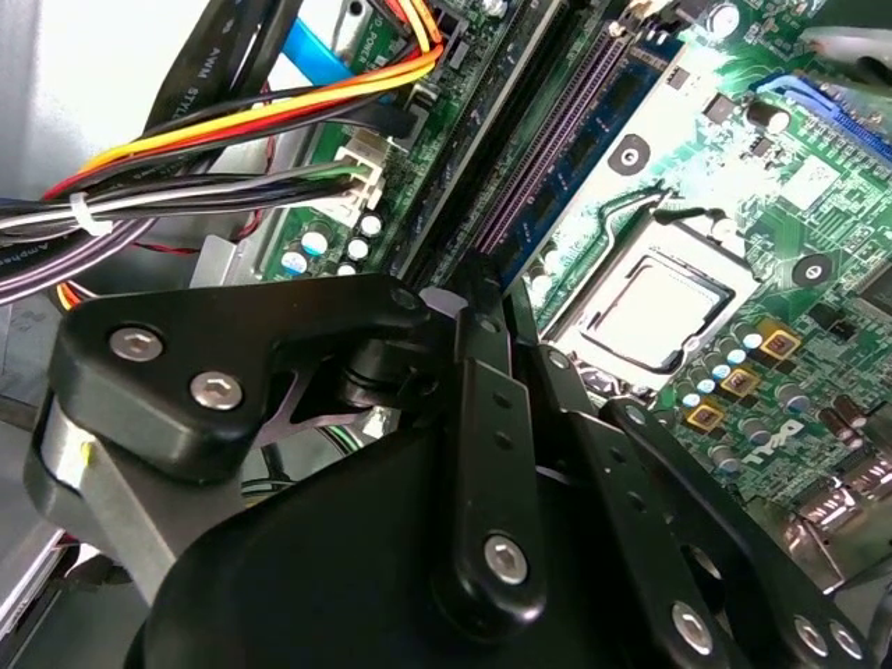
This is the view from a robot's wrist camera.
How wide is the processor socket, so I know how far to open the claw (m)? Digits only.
0.055
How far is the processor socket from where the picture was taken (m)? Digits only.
0.175
